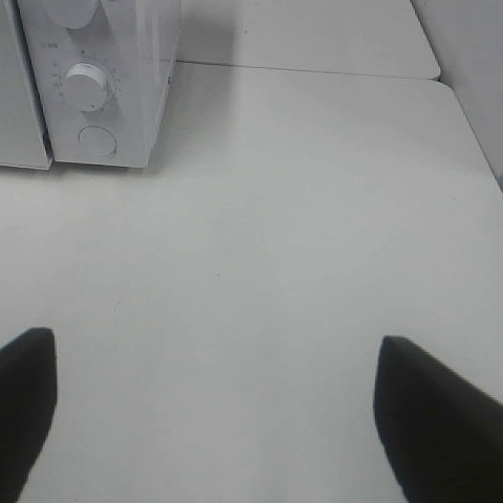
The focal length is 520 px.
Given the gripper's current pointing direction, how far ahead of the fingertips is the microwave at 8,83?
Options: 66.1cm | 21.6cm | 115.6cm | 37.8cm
37.8cm
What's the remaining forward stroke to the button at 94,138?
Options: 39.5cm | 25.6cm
39.5cm
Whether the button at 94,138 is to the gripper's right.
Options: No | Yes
No
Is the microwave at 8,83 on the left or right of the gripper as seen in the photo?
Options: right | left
left
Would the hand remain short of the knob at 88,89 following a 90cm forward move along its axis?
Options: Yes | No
No
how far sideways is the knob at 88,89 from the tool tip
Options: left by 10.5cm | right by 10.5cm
left by 10.5cm
